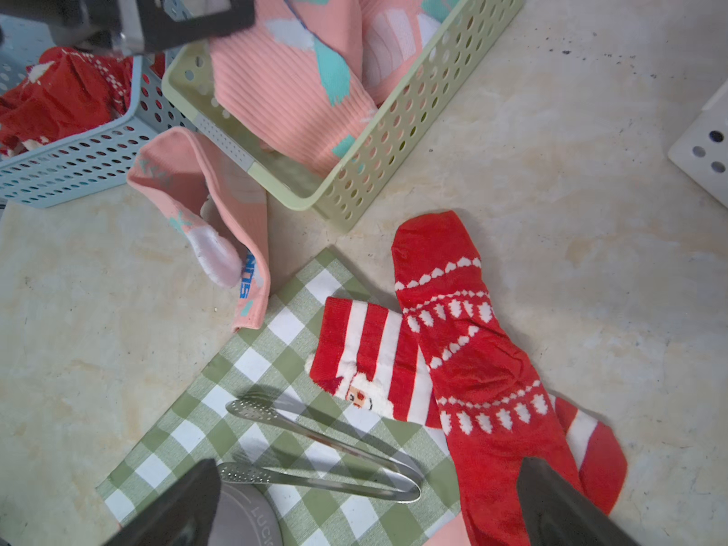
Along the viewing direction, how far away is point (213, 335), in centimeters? Point (213, 335) sits about 31.7 centimeters away.
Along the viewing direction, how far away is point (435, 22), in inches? It's 9.9 inches away.
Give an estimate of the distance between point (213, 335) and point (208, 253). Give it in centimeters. About 9.6 centimeters apart.
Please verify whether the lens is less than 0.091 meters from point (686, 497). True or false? False.
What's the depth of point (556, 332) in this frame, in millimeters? Maybe 226 millimeters.
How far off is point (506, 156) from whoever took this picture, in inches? The depth is 10.5 inches.
